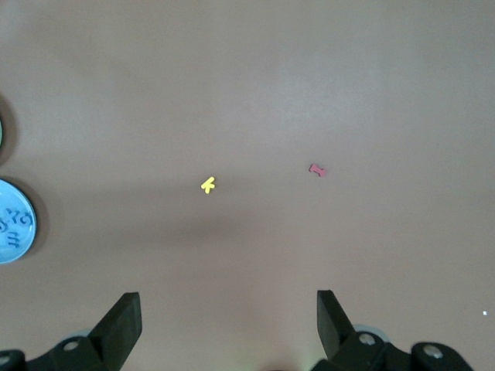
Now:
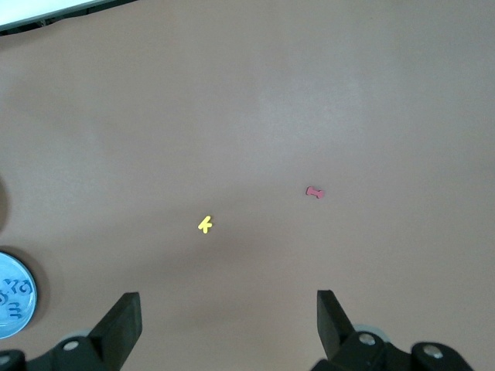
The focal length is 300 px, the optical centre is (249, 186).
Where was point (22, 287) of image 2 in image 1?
[22, 219]
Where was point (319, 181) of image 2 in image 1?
[324, 160]
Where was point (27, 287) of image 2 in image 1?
[27, 219]
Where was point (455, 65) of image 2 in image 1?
[474, 67]
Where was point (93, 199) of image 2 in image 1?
[102, 143]
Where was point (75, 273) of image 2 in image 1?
[75, 213]
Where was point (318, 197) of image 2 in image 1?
[320, 175]
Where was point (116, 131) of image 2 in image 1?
[134, 79]
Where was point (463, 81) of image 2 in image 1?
[479, 85]
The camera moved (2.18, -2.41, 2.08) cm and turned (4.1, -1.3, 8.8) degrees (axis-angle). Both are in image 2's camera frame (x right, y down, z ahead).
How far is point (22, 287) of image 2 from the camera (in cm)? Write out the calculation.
Match in image 1: (22, 219)
Lens distortion: small
With the camera's turn undone = (22, 219) rotated by (-4.1, 1.3, -8.8) degrees = (39, 274)
Disparity in x = 39 - 22 = 17 px
Pixels from centre = 39 - 249 = -210 px
Depth = (focal length × move right - pixels from centre × move ahead) / disparity = (300 × 2.18 - (-210) × 2.08) / 17 = (654 - (-436.8)) / 17 = 1090.8 / 17 = 64.2 cm
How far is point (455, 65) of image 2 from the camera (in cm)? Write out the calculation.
Match in image 1: (474, 67)
Lens distortion: small
With the camera's turn undone = (474, 67) rotated by (-4.1, 1.3, -8.8) degrees = (459, 57)
Disparity in y = 57 - 65 = -8 px, too small to triangulate
Depth ≈ 57.3 cm
